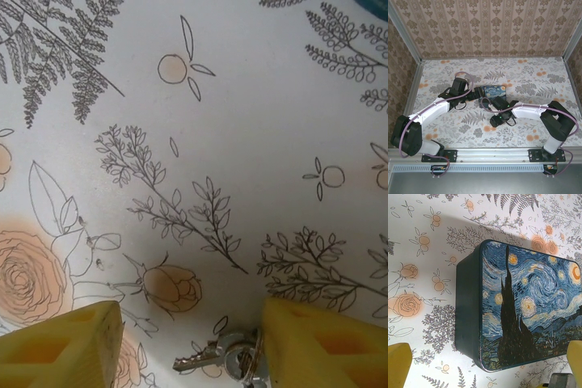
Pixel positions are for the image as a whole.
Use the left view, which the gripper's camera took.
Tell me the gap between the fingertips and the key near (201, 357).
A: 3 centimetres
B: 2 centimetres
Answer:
B
